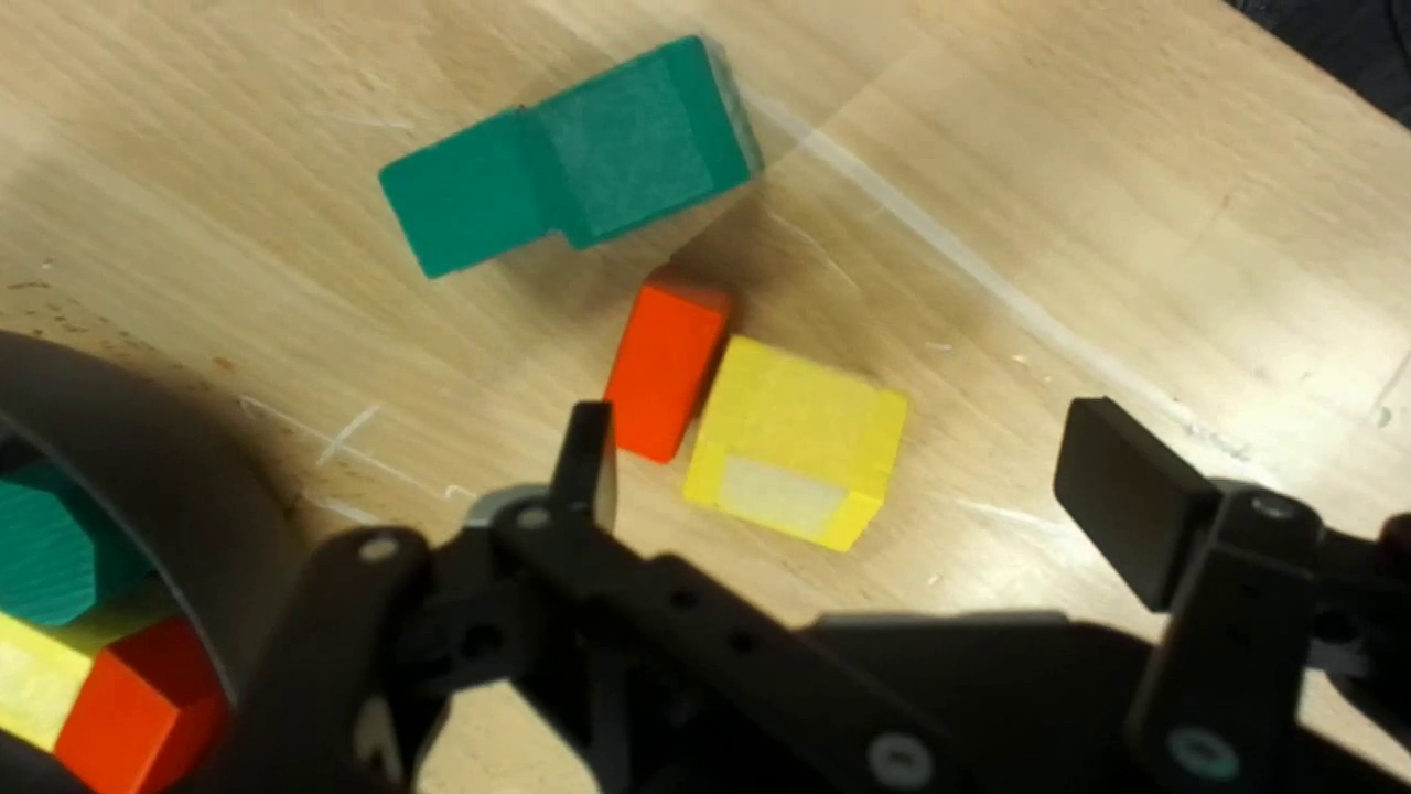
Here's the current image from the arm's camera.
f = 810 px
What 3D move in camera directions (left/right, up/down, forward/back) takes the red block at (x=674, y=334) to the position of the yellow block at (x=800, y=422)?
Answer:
Right by 2.6 centimeters, down by 1.8 centimeters and back by 0.5 centimeters.
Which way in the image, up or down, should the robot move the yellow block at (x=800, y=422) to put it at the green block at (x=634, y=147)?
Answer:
Up.
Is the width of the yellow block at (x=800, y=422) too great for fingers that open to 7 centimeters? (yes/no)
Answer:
No.
